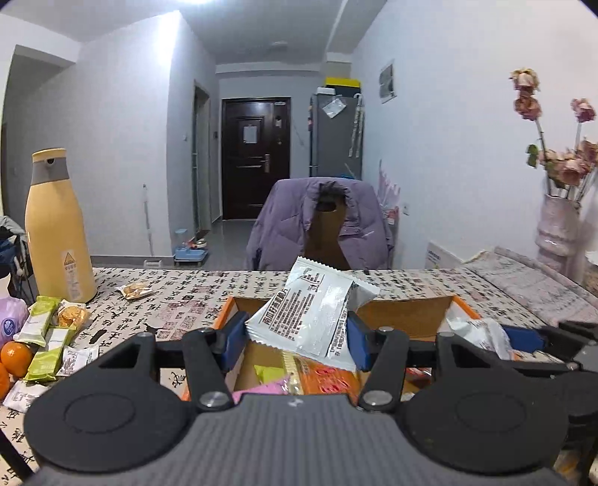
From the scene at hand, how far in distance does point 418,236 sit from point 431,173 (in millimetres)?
422

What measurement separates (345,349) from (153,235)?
2860 mm

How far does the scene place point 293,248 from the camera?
3.820 ft

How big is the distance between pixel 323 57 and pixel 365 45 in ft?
3.691

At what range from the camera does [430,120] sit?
1419 mm

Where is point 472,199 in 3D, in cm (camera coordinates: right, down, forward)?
(81.5, -23.3, 109.9)

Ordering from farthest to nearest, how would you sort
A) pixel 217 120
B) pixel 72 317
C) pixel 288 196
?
pixel 217 120 → pixel 288 196 → pixel 72 317

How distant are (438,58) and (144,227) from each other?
9.386 feet

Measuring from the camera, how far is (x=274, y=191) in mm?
1199

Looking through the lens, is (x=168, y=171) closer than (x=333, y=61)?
Yes

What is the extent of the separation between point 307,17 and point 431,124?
88.43 inches

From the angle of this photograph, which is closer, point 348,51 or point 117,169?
point 117,169

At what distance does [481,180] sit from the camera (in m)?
1.022

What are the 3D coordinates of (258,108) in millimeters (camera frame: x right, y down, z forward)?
(-653, -2380, 4273)

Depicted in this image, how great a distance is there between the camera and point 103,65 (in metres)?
1.964

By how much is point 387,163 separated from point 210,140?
284.2cm

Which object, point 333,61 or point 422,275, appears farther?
point 333,61

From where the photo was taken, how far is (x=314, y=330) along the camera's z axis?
0.466ft

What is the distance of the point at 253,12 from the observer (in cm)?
225.4

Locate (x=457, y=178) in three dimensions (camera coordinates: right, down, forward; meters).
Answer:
(0.809, -0.358, 1.217)

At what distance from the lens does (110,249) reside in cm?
254.1

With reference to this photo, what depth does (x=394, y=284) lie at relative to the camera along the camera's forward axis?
581 millimetres

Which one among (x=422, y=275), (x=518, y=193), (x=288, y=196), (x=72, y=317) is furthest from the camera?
(x=288, y=196)
